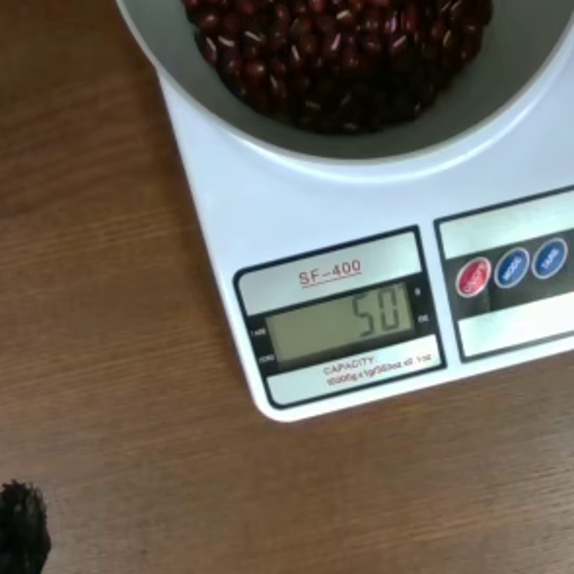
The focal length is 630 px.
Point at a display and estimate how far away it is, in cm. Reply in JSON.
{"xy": [366, 316], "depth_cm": 23.1}
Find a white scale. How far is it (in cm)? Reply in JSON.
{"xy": [419, 275], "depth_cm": 22.9}
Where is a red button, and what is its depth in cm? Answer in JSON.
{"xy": [475, 275], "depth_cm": 23.0}
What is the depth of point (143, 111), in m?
0.234
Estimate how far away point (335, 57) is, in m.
0.185
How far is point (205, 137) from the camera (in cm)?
21.3
